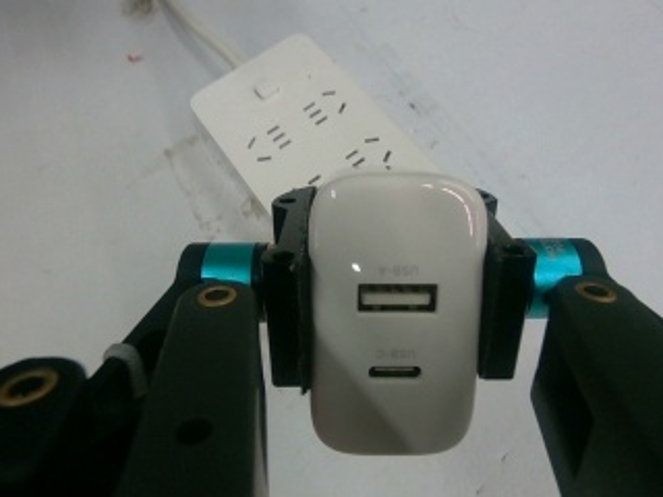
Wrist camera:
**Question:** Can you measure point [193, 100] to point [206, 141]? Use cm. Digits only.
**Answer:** 3.0

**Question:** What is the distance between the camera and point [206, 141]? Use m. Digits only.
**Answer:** 0.294

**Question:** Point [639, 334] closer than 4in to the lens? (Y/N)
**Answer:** Y

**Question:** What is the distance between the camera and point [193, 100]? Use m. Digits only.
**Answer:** 0.271

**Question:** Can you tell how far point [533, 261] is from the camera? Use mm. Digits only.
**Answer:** 87

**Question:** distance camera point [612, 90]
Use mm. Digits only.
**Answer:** 275

